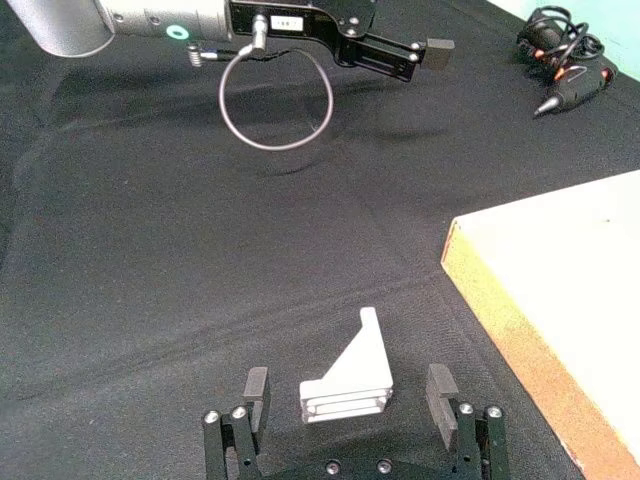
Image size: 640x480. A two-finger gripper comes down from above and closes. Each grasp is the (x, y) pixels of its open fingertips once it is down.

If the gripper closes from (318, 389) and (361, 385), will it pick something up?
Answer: No

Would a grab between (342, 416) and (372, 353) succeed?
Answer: No

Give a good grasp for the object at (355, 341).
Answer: [[317, 469], [390, 315]]

